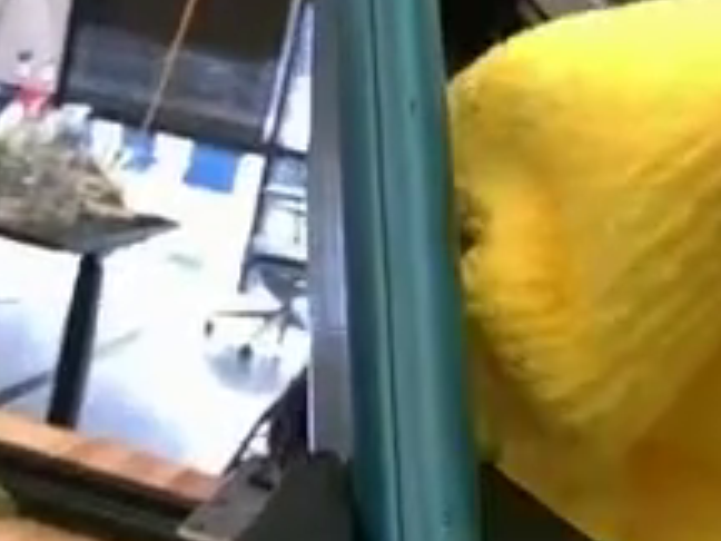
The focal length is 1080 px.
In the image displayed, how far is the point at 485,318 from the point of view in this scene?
0.340 ft

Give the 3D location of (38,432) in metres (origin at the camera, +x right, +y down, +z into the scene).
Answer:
(-0.267, 0.134, 0.874)

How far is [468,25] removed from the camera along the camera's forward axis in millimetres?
246

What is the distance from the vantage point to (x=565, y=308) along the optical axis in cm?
10.2

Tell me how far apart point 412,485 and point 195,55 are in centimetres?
454.2

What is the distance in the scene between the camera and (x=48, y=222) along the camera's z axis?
98.84 inches

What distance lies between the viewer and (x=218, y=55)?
4.48 metres

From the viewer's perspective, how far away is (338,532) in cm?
8.5

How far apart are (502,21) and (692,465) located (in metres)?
0.15

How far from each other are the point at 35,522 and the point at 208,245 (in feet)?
12.39

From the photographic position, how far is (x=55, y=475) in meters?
0.76

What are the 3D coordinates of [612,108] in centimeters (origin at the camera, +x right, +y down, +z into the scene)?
(2.3, -1.5, 10.1)

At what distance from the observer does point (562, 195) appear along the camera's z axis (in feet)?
0.34

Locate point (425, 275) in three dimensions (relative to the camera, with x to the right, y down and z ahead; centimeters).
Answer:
(0.5, 0.1, 8.6)

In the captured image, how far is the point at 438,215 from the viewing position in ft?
0.29
